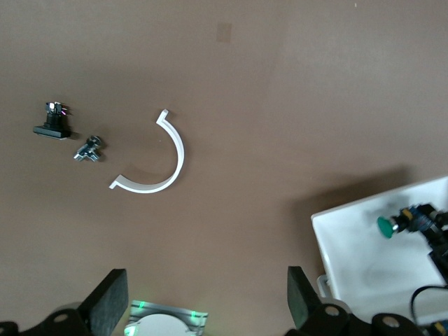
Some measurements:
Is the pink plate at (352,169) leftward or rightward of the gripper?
This photo doesn't show any pink plate.
Point to the green cap.
(384,226)
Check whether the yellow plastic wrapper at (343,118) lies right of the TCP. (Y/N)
I don't see the yellow plastic wrapper anywhere in the frame.
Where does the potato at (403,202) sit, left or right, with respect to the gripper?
The camera can't see the potato from here.
